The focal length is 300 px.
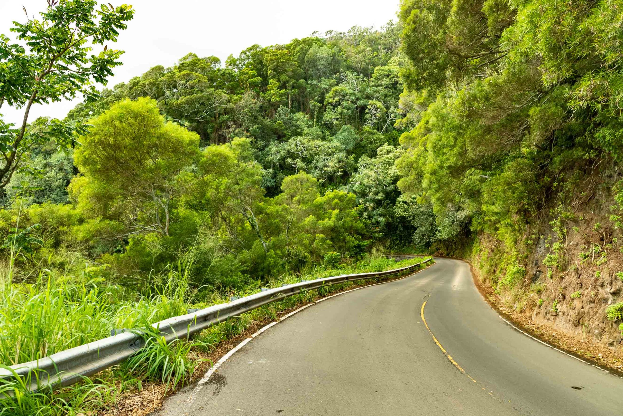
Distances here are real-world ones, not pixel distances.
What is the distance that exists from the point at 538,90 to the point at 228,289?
1119cm

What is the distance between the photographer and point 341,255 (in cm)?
2547

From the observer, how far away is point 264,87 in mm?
58438

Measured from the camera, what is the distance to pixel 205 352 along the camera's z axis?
14.2 feet

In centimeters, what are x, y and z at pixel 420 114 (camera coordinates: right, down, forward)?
(841, -720, 2300)

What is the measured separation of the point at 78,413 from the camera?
8.41 feet

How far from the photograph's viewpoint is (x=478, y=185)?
11922 millimetres

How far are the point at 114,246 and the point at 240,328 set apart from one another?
42.9 ft

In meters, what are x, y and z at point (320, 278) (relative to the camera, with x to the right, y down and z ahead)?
(0.31, 2.50, 10.62)

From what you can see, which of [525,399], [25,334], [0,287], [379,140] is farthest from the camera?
[379,140]

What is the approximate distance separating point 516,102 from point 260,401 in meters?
9.72

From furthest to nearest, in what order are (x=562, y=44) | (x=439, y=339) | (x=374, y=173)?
(x=374, y=173) → (x=439, y=339) → (x=562, y=44)

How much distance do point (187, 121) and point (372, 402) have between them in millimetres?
41205

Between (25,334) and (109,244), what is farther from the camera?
(109,244)

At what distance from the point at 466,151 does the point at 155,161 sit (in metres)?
12.9

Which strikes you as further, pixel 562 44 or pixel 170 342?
pixel 562 44

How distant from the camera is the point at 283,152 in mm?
43594

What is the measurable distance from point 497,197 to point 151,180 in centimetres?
1411

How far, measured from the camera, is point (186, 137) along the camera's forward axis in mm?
13773

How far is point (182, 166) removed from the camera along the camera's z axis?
14.1 meters

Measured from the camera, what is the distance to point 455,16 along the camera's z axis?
9.25m

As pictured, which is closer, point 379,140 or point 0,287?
point 0,287

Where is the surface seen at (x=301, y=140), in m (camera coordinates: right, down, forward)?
(-1.48, -10.13, 44.97)
